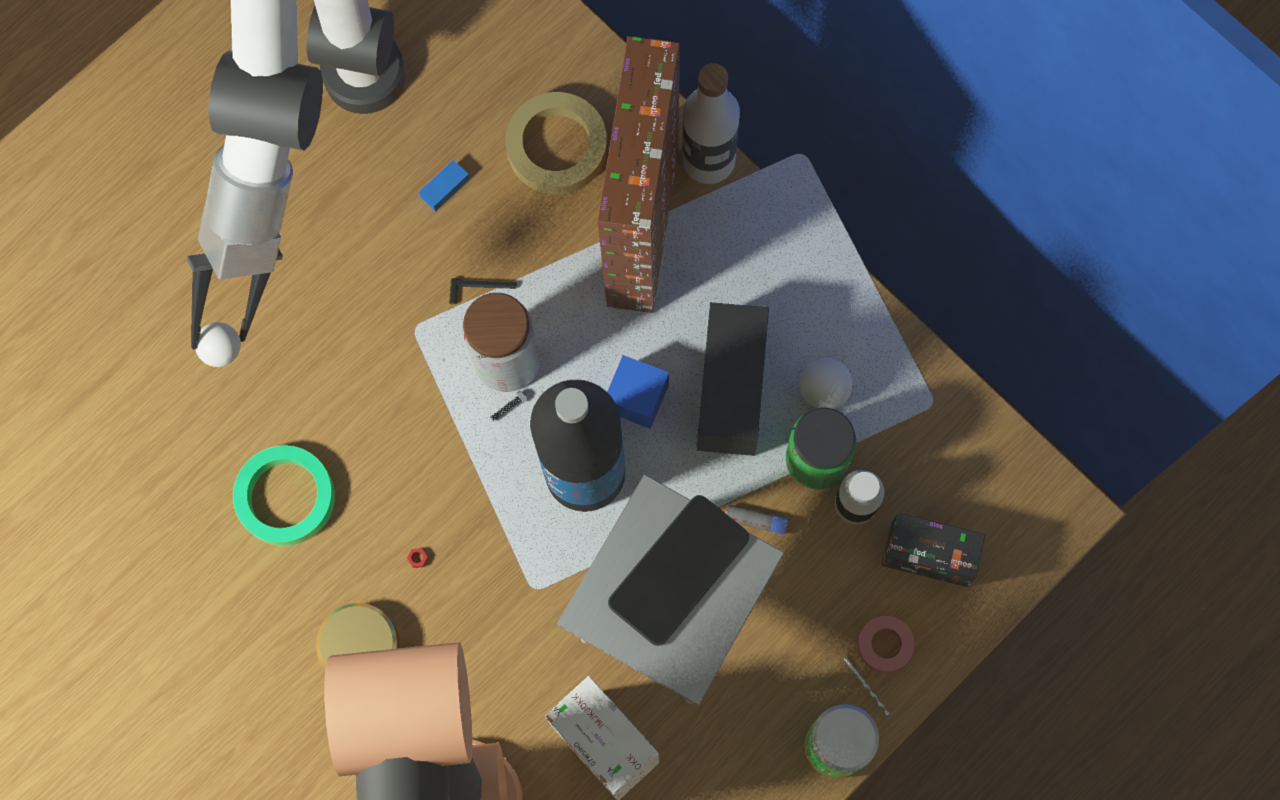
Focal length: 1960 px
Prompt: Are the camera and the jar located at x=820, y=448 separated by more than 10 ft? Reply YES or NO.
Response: NO

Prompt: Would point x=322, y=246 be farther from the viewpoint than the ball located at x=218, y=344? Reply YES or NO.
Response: YES

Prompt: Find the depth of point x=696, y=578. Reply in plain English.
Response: Maybe 6.3 ft.

